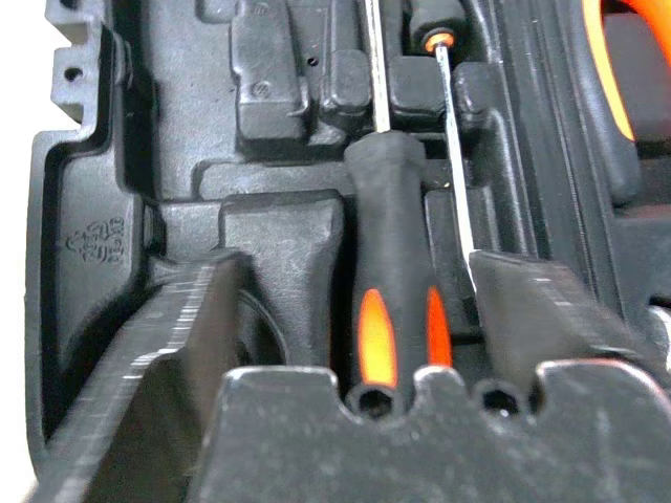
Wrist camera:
The distance from the camera to the spot at pixel 201,84 is 14 centimeters.
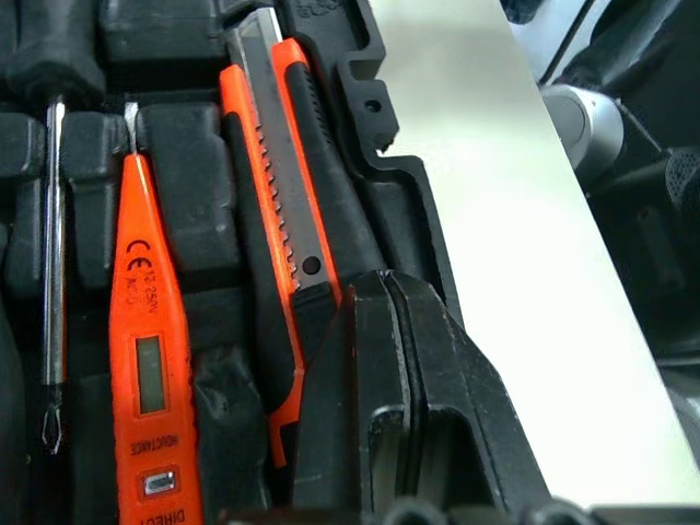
The distance from the camera to the spot at pixel 241,443 is 9 centimeters.
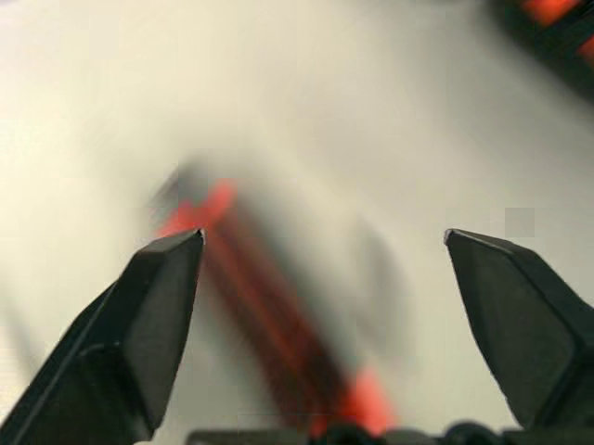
The distance from the camera to the spot at pixel 558,375 is 6 centimeters.
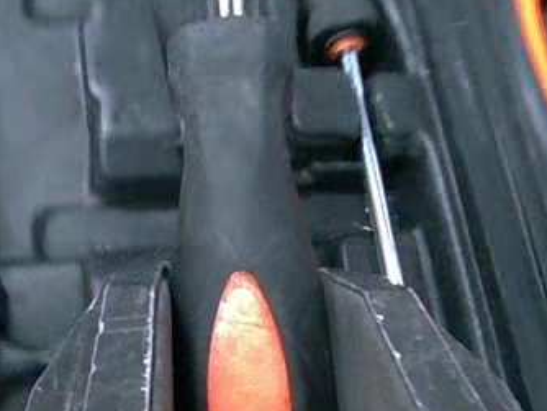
The distance from the camera to the spot at pixel 228,5 is 13 centimeters.
